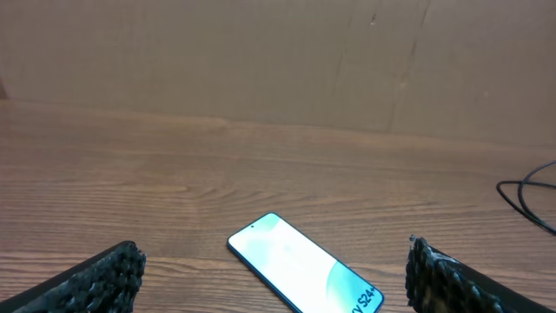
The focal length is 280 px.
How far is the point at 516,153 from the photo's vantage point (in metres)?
0.63

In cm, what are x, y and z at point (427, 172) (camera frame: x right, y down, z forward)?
(27.1, 2.8, 51.1)

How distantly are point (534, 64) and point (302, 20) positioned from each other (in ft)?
1.68

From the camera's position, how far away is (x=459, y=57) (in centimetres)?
58.5

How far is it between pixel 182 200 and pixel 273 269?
158mm

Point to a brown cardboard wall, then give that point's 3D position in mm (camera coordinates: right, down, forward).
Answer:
[278, 61], at (-1, -193, 571)

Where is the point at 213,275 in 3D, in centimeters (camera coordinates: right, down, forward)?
(-6.5, 11.8, 28.0)

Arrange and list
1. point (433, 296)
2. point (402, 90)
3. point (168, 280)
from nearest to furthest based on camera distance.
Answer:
point (433, 296) < point (168, 280) < point (402, 90)

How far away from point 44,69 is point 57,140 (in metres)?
0.20

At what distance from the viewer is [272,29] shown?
0.54 m

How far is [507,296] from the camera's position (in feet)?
0.20

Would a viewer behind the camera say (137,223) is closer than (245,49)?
Yes

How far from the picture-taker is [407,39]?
0.56m

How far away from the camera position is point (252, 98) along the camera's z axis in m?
0.60

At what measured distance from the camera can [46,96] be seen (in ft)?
1.91

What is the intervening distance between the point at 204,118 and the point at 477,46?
1.925ft

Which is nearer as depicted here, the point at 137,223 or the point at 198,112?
the point at 137,223

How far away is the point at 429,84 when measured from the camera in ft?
2.00
